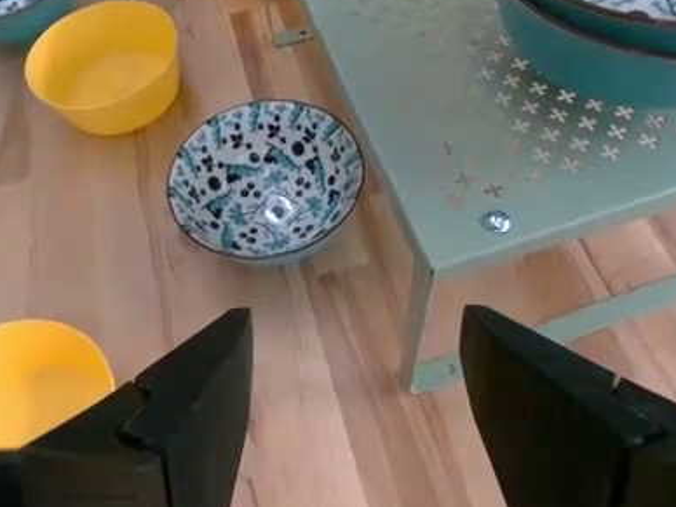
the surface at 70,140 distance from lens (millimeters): 437
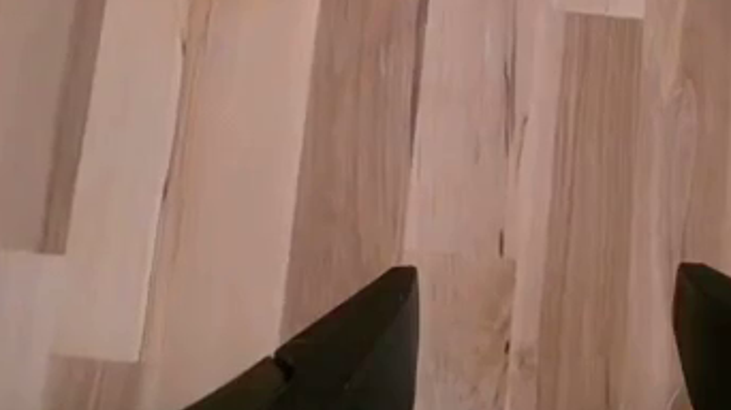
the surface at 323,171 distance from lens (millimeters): 281
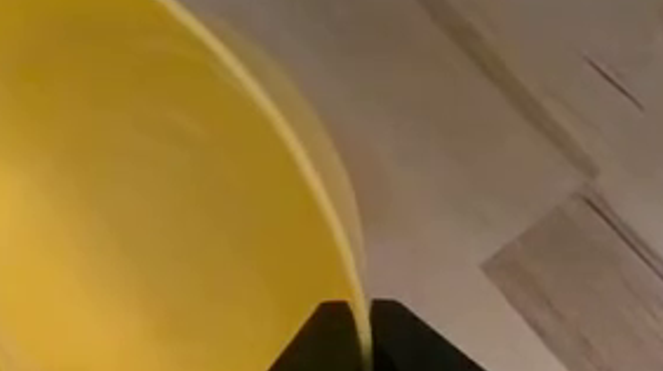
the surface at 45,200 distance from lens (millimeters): 155
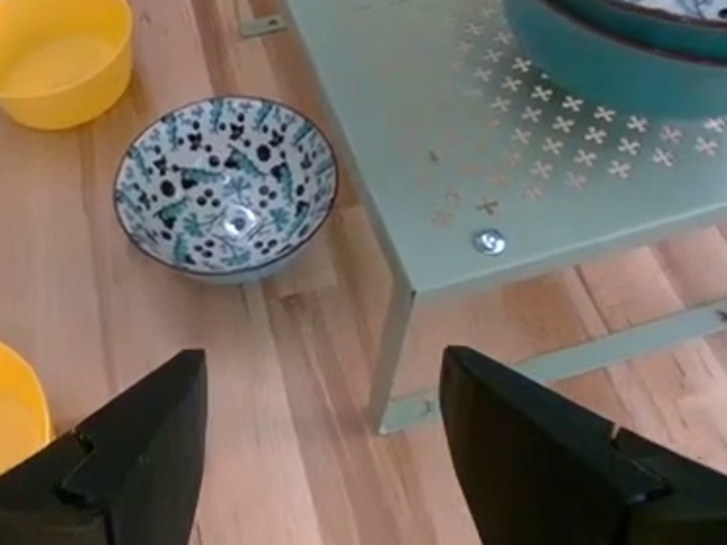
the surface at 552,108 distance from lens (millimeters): 239
